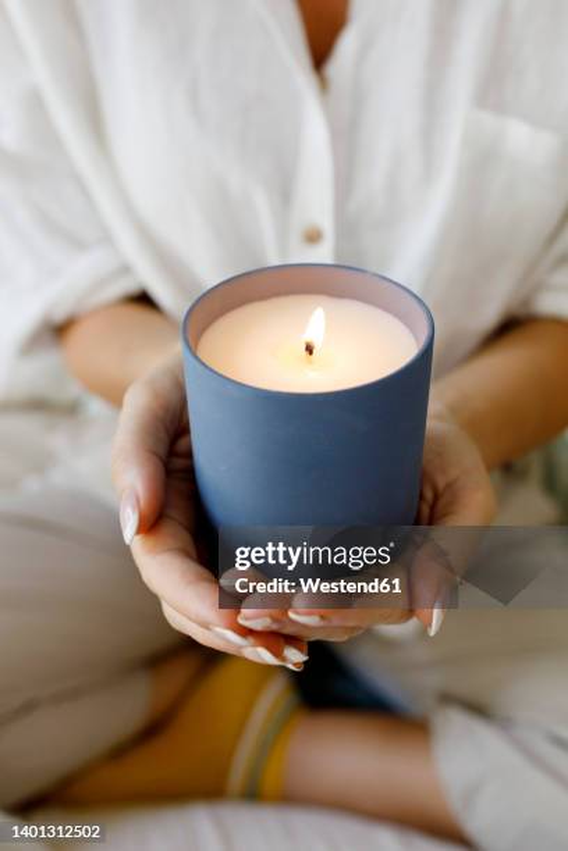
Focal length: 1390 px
> Looking at the picture, what's the actual width of the lit candle at (308, 398)?
A grasp on the lit candle at (308, 398) requires a jaw opening of about 88 millimeters.
> Estimate the real-world distance between the cream colored wax at (306, 342) and the lit candle at (308, 398).
The distance separating the cream colored wax at (306, 342) and the lit candle at (308, 398) is roughly 40 millimeters.
> Estimate the camera's range to the cream colored wax.
The cream colored wax has a depth from the camera of 475 millimeters.
> From where this photo was taken, how far away is the lit candle at (308, 398)?
Measured from the camera, the lit candle at (308, 398) is 441 millimeters away.
> Report the longest visible dimension of the cream colored wax.
The estimate for the length of the cream colored wax is 76 millimeters.
